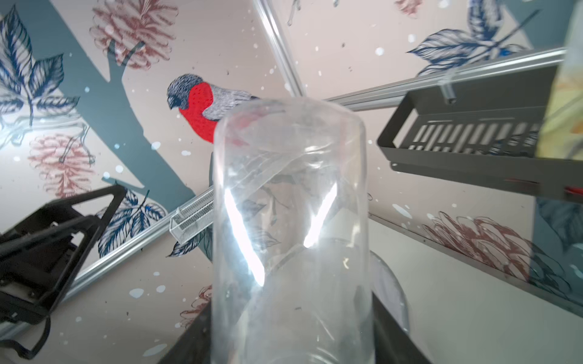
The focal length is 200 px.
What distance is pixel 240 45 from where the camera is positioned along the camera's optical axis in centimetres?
62.1

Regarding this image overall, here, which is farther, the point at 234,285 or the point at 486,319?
the point at 486,319

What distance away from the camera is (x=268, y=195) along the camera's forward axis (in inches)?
3.20

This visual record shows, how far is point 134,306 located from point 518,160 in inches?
35.11

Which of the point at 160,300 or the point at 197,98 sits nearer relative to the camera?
the point at 197,98

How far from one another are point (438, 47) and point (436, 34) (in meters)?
0.019

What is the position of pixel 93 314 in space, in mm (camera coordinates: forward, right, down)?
(569, -554, 349)

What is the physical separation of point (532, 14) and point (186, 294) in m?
0.953

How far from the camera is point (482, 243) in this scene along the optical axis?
1.584 ft

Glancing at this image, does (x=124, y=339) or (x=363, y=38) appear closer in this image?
(x=363, y=38)

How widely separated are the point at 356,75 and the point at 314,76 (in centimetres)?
16.1

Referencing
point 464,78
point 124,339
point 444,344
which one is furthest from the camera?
point 124,339

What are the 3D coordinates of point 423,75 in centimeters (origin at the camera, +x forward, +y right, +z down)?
(40.0, 25.6, -19.1)

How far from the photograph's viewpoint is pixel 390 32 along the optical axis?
40.4 centimetres

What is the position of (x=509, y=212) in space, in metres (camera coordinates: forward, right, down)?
(0.404, 0.430, 0.061)

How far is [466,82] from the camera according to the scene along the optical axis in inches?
11.77

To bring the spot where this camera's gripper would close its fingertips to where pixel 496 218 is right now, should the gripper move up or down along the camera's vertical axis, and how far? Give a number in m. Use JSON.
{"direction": "down", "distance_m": 0.027}

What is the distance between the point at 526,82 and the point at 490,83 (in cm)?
3.4

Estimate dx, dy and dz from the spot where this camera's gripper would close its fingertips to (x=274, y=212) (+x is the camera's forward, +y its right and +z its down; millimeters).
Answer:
(-14, -8, -39)

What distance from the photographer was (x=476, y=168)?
24.4 cm

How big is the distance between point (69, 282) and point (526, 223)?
0.682 metres

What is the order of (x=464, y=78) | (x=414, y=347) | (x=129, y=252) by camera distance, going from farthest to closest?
1. (x=129, y=252)
2. (x=464, y=78)
3. (x=414, y=347)

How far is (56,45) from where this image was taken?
45.4cm

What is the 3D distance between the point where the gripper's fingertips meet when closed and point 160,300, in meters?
0.753

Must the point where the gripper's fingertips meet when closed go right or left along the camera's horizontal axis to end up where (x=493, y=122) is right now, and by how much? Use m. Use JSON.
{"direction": "right", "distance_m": 0.287}

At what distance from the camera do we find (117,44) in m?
0.499

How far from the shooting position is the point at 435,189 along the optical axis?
20.27 inches
